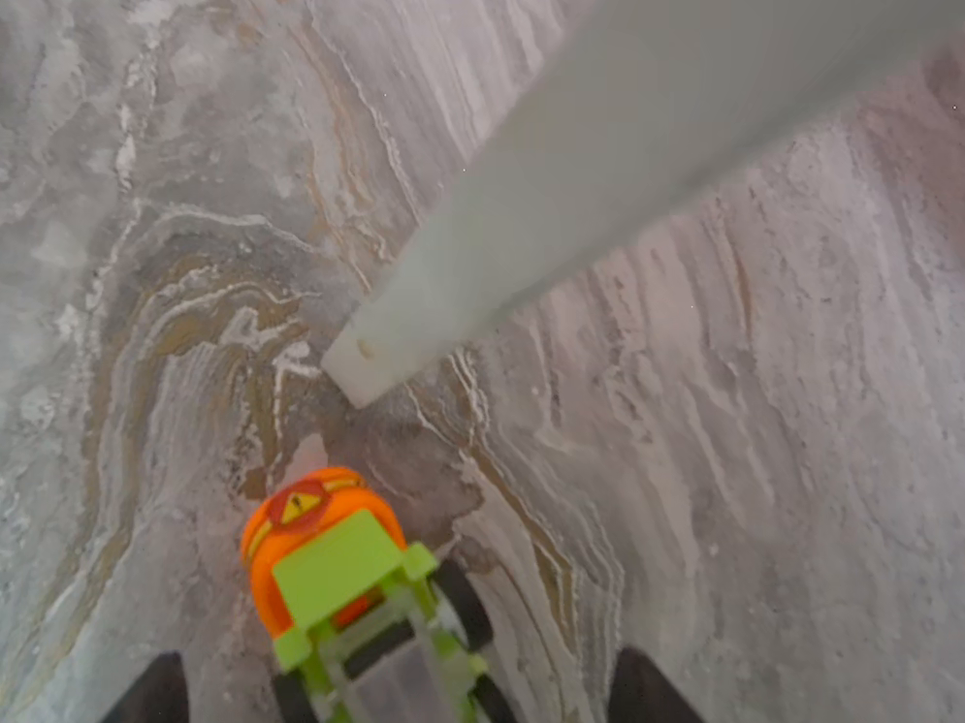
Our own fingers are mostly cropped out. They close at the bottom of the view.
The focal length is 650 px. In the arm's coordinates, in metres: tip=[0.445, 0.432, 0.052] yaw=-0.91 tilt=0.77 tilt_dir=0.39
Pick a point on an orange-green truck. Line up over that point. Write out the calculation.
Orange-green truck: at (372, 658)
Spot straight below the gripper: (395, 693)
Error right in the picture ≈ -0.004 m
Error up in the picture ≈ 0.005 m
Picture right, in the arm's axes = (cos(yaw), sin(yaw)) = (cos(-0.91), sin(-0.91)) = (0.614, -0.790)
Picture up, in the arm's axes = (-sin(yaw), cos(yaw)) = (0.790, 0.614)
Move = error right × picture right + error up × picture up = -0.004 × (0.614, -0.790) + 0.005 × (0.790, 0.614) = (0.001, 0.006) m
New position = tip + move = (0.445, 0.432) + (0.001, 0.006) = (0.446, 0.438) m
Length of the move = √(0.001² + 0.006²) = 0.006 m
Lined up before the move (within 0.02 m)? 0.006 < 0.02, so yes
